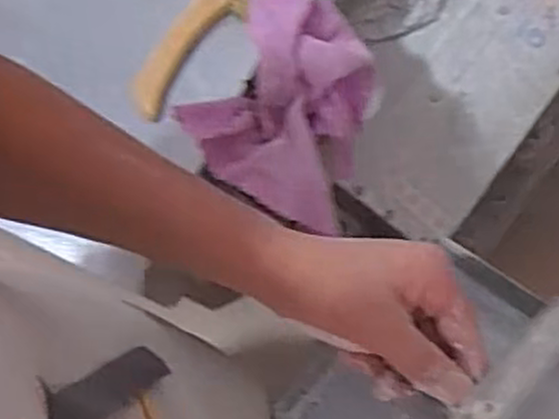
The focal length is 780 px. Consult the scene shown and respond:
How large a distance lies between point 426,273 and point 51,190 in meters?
0.23

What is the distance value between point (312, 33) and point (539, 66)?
1.261 ft

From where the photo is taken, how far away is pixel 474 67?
94.2 cm

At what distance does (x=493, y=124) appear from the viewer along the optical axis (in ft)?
3.03

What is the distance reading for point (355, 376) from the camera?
0.55m

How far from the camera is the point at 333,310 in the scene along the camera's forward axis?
42.4cm

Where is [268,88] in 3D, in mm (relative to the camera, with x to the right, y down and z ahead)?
(-8, -105, 692)

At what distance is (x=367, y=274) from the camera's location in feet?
1.40

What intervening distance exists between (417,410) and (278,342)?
0.96 m

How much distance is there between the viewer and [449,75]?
3.082 feet

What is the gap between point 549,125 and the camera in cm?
129.6

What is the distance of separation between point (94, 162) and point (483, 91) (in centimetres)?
59.4

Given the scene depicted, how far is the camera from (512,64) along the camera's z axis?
941 millimetres

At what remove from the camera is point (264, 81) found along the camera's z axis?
0.69m

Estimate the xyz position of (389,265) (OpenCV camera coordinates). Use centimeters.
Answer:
(6.1, 3.1, 43.1)

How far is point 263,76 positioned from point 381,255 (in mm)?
301

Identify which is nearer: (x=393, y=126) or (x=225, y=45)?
(x=225, y=45)

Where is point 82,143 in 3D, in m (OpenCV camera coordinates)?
(-0.110, -0.037, 0.470)

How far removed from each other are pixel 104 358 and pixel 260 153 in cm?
21.1
